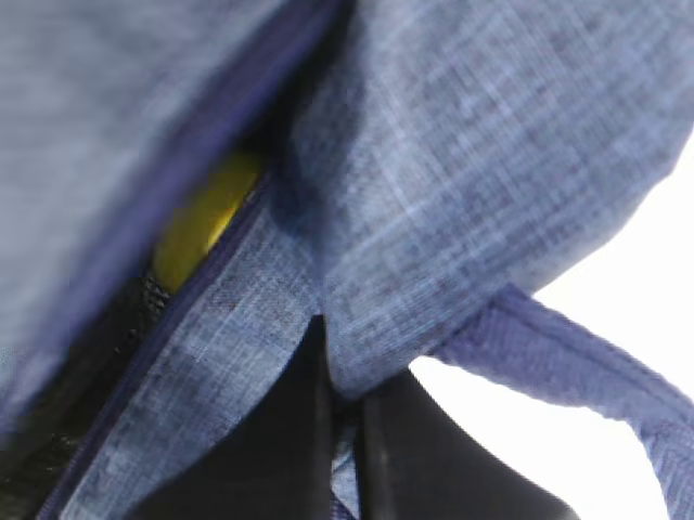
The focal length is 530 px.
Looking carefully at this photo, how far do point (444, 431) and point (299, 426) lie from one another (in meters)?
0.020

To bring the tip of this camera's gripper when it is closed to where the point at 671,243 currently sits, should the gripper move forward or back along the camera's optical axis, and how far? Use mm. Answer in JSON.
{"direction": "forward", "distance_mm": 115}

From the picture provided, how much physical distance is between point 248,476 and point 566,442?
0.231 m

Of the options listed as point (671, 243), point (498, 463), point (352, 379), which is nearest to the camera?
point (498, 463)

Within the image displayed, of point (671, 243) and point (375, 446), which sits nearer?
point (375, 446)

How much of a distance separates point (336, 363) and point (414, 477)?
0.112 feet

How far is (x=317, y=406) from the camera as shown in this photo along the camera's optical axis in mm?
81

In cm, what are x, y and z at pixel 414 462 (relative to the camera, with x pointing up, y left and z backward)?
(-2.8, -0.8, -6.6)

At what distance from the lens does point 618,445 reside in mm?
243

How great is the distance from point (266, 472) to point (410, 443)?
1.9 centimetres

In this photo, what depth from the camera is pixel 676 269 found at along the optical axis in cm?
23.5

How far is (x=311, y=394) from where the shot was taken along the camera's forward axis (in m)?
0.084

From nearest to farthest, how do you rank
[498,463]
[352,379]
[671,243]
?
[498,463] < [352,379] < [671,243]

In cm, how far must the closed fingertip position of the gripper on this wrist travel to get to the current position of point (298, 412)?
4.2

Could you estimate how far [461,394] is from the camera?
0.889 feet

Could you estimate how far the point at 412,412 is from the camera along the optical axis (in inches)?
3.12

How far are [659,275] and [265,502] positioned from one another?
0.760ft

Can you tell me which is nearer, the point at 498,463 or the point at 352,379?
the point at 498,463

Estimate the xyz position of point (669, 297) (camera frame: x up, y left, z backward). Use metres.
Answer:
(-0.025, -0.140, -0.235)

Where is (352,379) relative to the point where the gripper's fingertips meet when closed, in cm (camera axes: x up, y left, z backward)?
(0.1, -0.2, 2.9)

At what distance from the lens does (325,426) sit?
79mm

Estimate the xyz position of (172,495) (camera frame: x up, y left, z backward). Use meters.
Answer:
(-0.028, 0.019, -0.059)

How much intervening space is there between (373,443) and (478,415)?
8.45 inches

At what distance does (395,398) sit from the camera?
0.083 m

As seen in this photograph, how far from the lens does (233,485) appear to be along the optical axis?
6.1 cm
